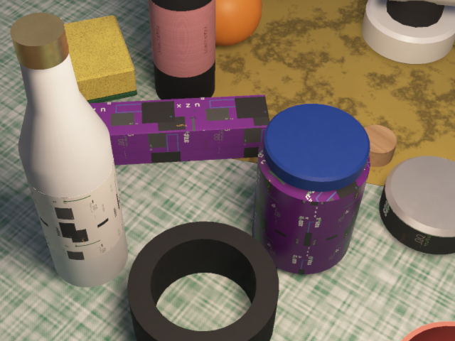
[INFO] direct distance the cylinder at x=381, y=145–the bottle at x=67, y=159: 302 mm
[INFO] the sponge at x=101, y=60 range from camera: 667 mm
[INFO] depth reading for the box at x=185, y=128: 602 mm
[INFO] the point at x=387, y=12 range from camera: 723 mm
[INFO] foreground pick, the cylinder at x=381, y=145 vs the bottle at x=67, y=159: The bottle
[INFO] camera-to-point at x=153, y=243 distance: 517 mm
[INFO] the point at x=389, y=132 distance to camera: 631 mm
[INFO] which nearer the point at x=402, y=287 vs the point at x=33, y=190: The point at x=33, y=190
